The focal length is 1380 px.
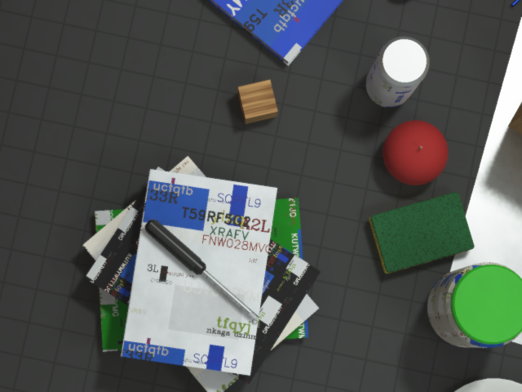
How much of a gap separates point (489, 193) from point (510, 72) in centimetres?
14.0

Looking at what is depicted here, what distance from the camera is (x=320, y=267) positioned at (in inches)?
60.26

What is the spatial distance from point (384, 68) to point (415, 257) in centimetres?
22.2

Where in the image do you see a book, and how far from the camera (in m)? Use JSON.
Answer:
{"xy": [187, 300], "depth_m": 1.441}

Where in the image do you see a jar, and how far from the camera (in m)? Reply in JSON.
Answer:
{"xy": [477, 305], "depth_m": 1.378}

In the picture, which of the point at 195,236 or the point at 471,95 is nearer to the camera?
the point at 195,236

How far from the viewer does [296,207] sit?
59.85 inches

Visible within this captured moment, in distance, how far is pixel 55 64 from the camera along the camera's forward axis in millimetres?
1546

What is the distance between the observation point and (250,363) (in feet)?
4.71

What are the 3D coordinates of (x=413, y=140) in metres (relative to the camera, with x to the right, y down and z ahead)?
(0.164, -0.060, 1.484)

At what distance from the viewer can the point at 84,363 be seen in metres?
1.51

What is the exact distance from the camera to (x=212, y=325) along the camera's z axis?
143.9 centimetres

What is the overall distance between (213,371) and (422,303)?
0.807 feet

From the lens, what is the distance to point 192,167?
1.50 metres

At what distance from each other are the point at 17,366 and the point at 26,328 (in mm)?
42

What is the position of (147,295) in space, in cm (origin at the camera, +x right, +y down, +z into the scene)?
(-11.9, 10.4, 144.0)

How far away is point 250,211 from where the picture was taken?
1.45m

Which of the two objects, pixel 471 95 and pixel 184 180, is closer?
pixel 184 180
